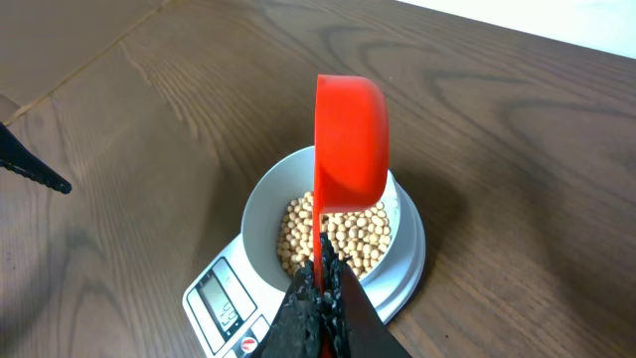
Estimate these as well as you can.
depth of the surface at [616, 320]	21 centimeters
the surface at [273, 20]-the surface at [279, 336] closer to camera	the surface at [279, 336]
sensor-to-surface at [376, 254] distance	23 centimeters
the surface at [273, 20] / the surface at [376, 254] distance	48 centimeters
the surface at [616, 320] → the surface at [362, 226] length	17 centimeters
